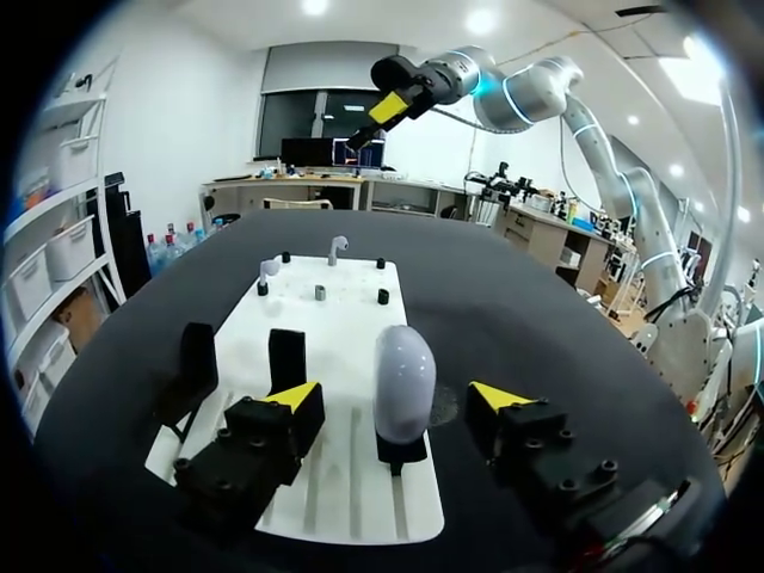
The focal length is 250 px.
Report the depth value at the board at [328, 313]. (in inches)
8.5

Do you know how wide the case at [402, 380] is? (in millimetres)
23

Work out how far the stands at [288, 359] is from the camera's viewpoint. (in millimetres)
124

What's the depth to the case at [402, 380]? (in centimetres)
8.9

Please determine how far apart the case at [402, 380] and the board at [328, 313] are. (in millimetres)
140

